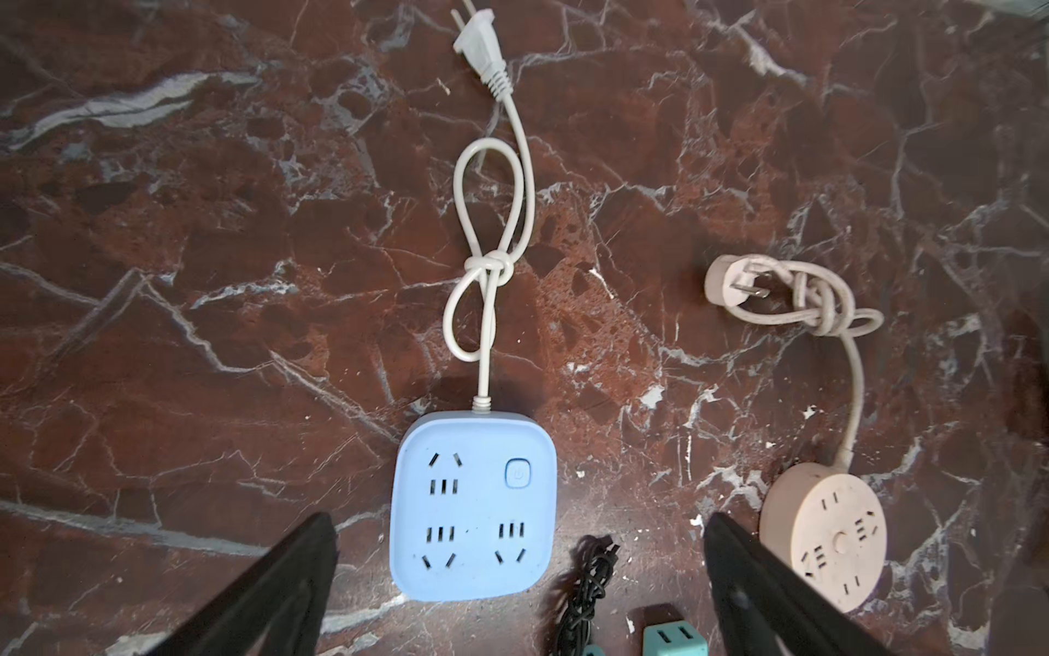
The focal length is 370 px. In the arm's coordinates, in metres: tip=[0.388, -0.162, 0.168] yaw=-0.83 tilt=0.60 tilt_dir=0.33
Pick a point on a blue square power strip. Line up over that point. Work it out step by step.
Blue square power strip: pixel (475, 479)
Where the gripper would land: (461, 438)
Error right in the picture ≈ 0.009 m
Error up in the picture ≈ -0.023 m
Picture right, in the arm's axes = (cos(yaw), sin(yaw)) = (cos(-0.83), sin(-0.83)) = (0.675, -0.738)
Picture up, in the arm's axes = (-sin(yaw), cos(yaw)) = (0.738, 0.675)
Move = error right × picture right + error up × picture up = 0.009 × (0.675, -0.738) + (-0.023) × (0.738, 0.675) = (-0.011, -0.022) m
New position = tip + move = (0.388, -0.162) + (-0.011, -0.022) = (0.377, -0.184) m
Length of the move = √((-0.011)² + (-0.022)²) = 0.025 m
Already lined up (within 0.02 m)? 0.025 ≥ 0.02, so no
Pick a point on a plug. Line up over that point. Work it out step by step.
Plug: pixel (734, 271)
Where the gripper would land: (461, 438)
Error right in the picture ≈ 0.197 m
Error up in the picture ≈ 0.102 m
Picture right, in the arm's axes = (cos(yaw), sin(yaw)) = (cos(-0.83), sin(-0.83)) = (0.675, -0.738)
Picture up, in the arm's axes = (-sin(yaw), cos(yaw)) = (0.738, 0.675)
Move = error right × picture right + error up × picture up = 0.197 × (0.675, -0.738) + 0.102 × (0.738, 0.675) = (0.208, -0.077) m
New position = tip + move = (0.388, -0.162) + (0.208, -0.077) = (0.596, -0.239) m
Length of the move = √(0.208² + (-0.077)²) = 0.222 m
Already lined up (within 0.02 m)? 0.222 ≥ 0.02, so no
